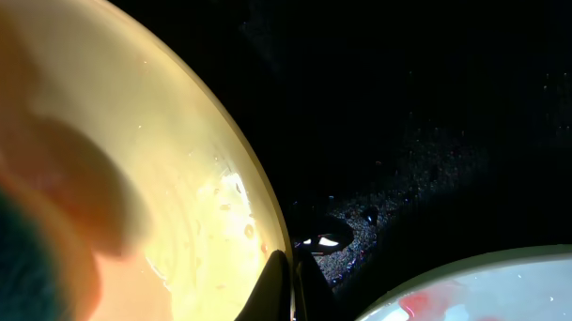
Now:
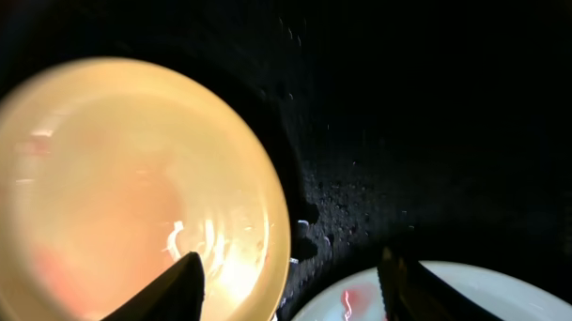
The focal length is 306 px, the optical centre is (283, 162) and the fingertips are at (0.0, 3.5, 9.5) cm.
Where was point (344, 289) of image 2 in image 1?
[406, 295]
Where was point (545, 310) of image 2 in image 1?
out of view
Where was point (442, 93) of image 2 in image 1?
out of view
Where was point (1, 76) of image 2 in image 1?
out of view
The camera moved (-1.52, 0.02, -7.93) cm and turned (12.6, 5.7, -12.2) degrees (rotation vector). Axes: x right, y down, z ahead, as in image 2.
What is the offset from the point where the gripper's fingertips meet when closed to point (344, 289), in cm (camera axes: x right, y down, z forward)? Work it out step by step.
In image 1: (406, 295)
Lens distortion: small
Without the rotation = (406, 295) rotated by (-12.6, -5.7, 12.2) degrees = (345, 402)
Parallax in y = 402 - 289 = 113 px
Pixels from centre = 402 - 162 = 240 px
Depth = (focal length × move down - pixels from centre × move ahead) / parallax = (306 × 0.02 - 240 × (-7.93)) / 113 = (6.12 - (-1903.2)) / 113 = 1909.32 / 113 = 16.9 cm
Right of the camera = (x - centre x) × depth / focal length = (344 - 283) × 16.9 / 306 = 3.4 cm
Down from the camera = (y - centre y) × depth / focal length = (289 - 162) × 16.9 / 306 = 7.0 cm
Offset = (right, down, depth) - fingertips = (3.4, 7.0, 16.9) - (0.0, 3.5, 9.5) = (3.4, 3.5, 7.4) cm
Between the fingers? no
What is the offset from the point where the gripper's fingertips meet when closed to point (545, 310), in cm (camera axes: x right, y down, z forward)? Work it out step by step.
In image 1: out of view, so can't triangulate
Estimated depth ≈ 15.1 cm
Right of the camera ≈ 13.1 cm
Down from the camera ≈ 7.4 cm
Offset = (right, down, depth) - fingertips = (13.1, 7.4, 15.1) - (0.0, 3.5, 9.5) = (13.1, 3.9, 5.6) cm
Between the fingers? no
